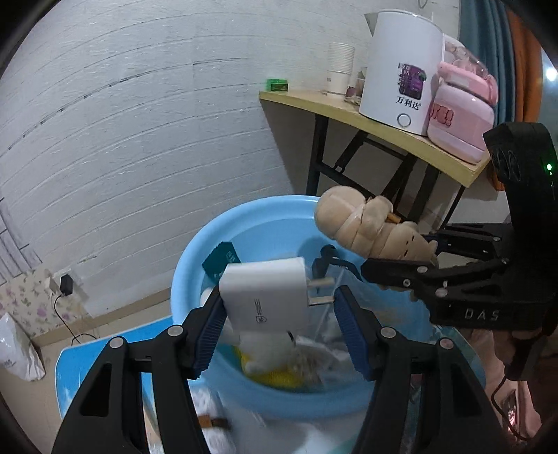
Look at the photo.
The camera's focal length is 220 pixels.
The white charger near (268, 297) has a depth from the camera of 10.6 centimetres.
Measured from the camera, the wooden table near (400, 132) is 26.0 centimetres away.
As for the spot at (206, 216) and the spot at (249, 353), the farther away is the spot at (206, 216).
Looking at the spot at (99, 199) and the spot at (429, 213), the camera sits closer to the spot at (99, 199).
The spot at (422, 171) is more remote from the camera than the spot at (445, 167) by 93.0 centimetres.
